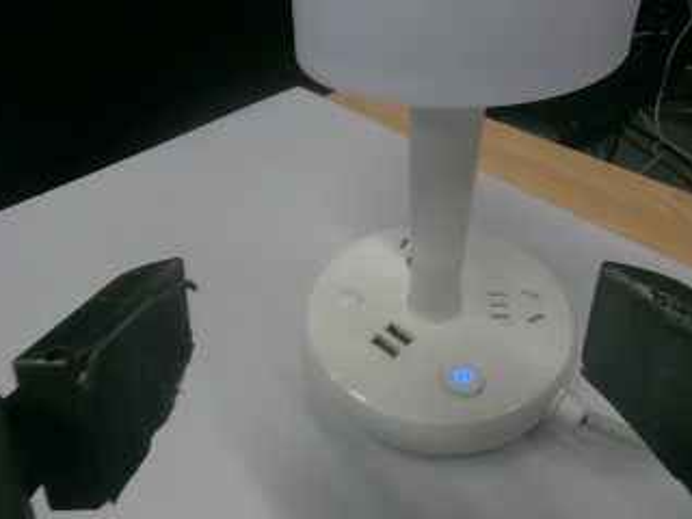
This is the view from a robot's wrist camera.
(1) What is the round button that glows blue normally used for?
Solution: It is normally used to switch the device on and off.
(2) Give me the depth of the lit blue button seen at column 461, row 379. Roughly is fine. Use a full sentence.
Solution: Relative to the camera, the lit blue button seen at column 461, row 379 sits at a depth of 7 inches.
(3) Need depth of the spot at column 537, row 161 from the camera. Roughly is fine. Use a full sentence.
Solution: In camera coordinates, the spot at column 537, row 161 has a depth of 15 inches.
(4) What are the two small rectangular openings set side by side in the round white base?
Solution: USB ports
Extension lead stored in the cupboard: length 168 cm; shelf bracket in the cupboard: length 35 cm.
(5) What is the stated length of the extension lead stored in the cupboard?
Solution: 168 cm
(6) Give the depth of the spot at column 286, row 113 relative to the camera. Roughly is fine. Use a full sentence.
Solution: The scene depth at the spot at column 286, row 113 is 17 inches.
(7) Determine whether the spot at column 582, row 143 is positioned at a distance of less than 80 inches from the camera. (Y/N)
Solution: Y
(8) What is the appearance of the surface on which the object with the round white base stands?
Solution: It stands on a flat, plain white surface.
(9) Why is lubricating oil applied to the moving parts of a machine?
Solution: It reduces friction and wear between the parts.
